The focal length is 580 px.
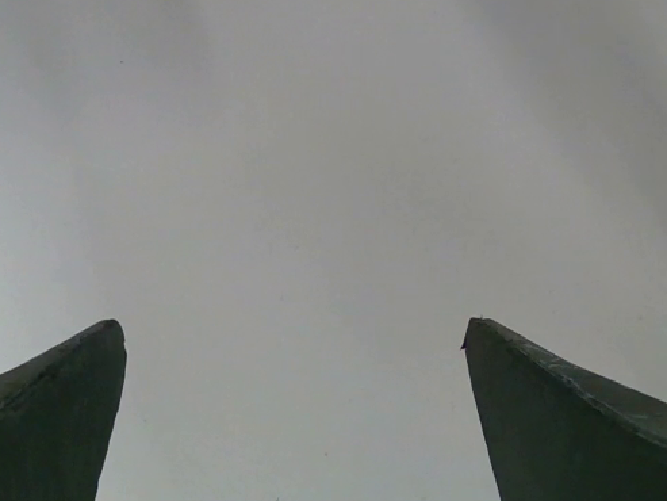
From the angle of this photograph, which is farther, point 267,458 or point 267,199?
point 267,199

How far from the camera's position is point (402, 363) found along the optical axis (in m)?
0.362

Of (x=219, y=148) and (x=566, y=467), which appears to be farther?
(x=219, y=148)

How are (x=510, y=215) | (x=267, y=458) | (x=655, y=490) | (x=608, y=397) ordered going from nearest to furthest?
1. (x=655, y=490)
2. (x=608, y=397)
3. (x=267, y=458)
4. (x=510, y=215)

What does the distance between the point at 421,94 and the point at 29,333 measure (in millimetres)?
297

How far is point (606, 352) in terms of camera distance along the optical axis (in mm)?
396

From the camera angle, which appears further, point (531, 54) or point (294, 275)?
point (531, 54)

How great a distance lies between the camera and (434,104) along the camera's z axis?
1.360 ft

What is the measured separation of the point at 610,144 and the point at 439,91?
135 millimetres

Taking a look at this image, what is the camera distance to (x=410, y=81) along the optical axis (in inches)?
16.33

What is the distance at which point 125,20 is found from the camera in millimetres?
379

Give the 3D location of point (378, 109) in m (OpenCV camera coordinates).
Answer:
(0.030, -0.097, 0.404)

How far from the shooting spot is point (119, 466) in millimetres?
311

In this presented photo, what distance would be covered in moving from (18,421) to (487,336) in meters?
0.099

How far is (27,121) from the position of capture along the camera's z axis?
348 mm

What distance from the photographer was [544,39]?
0.450 meters

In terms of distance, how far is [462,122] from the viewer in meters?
0.416

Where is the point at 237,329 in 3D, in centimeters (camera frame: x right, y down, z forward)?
(-5.8, 4.7, 34.5)

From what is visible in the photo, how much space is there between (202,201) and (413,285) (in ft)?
0.473

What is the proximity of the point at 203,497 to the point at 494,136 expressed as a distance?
0.304 m

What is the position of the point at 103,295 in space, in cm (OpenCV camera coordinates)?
(-13.5, 2.7, 33.2)

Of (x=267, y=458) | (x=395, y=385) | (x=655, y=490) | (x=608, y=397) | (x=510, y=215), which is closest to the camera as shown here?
(x=655, y=490)

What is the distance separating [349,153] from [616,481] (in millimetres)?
325
